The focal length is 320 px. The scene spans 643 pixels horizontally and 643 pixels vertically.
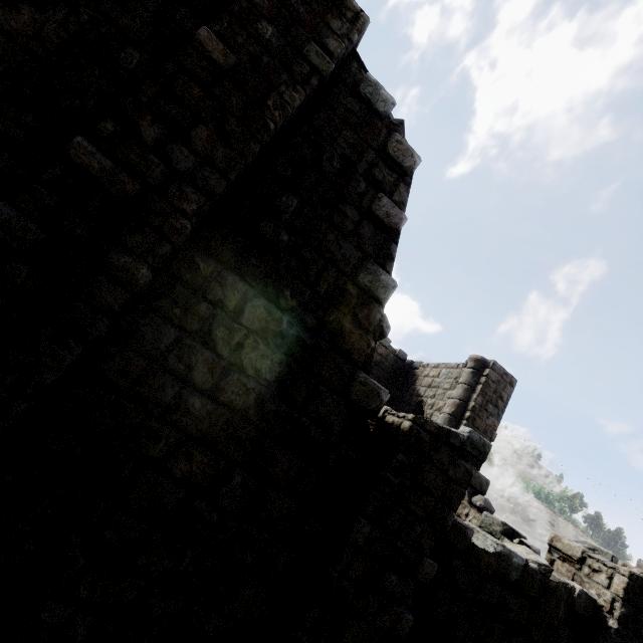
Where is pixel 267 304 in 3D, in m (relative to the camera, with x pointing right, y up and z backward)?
(-0.70, 0.22, -4.20)

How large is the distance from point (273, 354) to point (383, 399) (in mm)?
1706

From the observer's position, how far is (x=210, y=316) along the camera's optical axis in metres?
3.95

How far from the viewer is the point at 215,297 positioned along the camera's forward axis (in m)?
3.99

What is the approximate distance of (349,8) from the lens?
176 inches

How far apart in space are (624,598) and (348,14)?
9987 millimetres

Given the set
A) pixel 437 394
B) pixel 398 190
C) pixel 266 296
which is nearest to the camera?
pixel 266 296

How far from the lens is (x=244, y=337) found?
160 inches

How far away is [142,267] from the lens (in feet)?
11.0

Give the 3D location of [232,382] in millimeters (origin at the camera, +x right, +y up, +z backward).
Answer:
(-1100, -752, -3977)

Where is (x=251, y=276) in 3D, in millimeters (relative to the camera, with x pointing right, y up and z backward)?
(-902, 577, -4152)

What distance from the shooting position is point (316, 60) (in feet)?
13.9

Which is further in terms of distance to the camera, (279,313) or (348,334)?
(348,334)

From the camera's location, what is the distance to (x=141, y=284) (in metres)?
3.37

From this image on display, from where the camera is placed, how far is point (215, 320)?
3965 millimetres

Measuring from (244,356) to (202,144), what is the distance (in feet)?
8.29

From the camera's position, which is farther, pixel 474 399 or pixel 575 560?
pixel 474 399

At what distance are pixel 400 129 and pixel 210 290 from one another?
3916 millimetres

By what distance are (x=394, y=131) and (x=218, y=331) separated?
4096 millimetres

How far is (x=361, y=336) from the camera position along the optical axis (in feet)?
15.1

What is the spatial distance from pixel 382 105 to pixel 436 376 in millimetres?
10853

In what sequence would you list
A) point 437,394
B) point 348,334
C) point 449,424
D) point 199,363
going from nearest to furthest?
1. point 199,363
2. point 348,334
3. point 449,424
4. point 437,394

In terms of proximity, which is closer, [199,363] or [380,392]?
[199,363]
